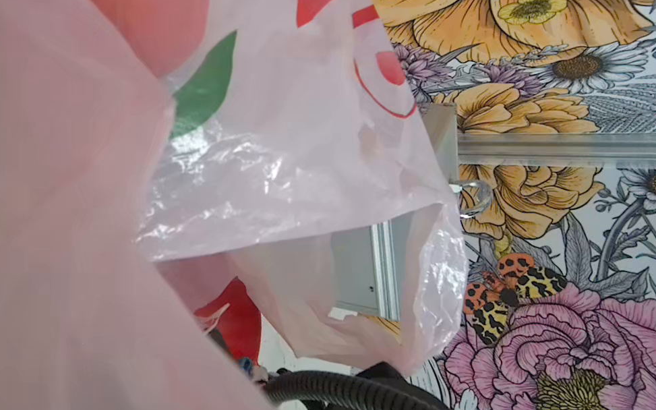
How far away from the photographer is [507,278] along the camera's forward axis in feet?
2.90

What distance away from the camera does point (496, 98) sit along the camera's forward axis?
31.68 inches

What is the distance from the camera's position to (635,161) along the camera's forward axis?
0.88 metres

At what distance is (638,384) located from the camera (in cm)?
80.3

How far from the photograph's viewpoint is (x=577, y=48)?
2.203 feet

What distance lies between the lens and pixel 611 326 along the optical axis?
829 mm

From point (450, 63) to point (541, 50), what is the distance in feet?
0.36

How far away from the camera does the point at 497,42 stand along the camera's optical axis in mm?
670

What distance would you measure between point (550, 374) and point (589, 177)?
0.31 m

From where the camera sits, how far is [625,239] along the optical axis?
855 millimetres

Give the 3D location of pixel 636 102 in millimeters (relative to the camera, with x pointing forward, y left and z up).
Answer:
(777, -424, 146)

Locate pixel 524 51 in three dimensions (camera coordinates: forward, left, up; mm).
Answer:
(684, -253, 199)

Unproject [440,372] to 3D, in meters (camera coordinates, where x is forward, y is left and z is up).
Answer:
(0.872, -0.171, -0.254)

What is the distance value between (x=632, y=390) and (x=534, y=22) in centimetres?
50.4

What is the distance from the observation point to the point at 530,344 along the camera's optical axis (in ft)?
2.79
